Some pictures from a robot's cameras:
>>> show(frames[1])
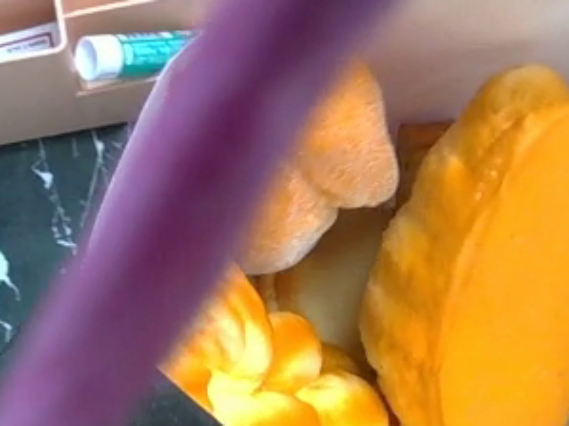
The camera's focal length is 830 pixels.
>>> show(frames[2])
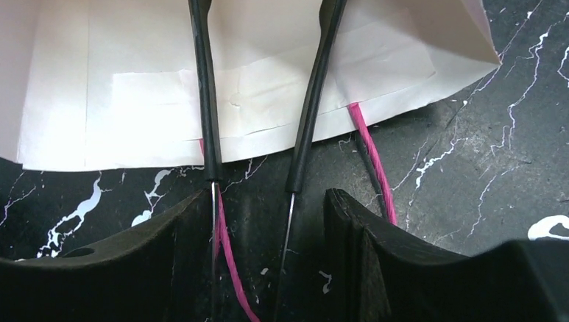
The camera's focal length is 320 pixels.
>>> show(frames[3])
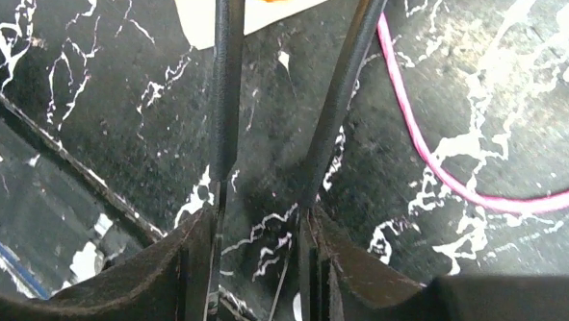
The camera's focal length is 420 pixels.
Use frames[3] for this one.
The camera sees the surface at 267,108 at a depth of 17 cm.
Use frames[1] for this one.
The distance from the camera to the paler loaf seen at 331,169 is 21 cm.
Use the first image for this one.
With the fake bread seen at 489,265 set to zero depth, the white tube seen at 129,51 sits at 13 cm.
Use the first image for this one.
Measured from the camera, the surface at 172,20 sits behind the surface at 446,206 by 15 cm.
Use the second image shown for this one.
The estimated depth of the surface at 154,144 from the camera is 17 cm.
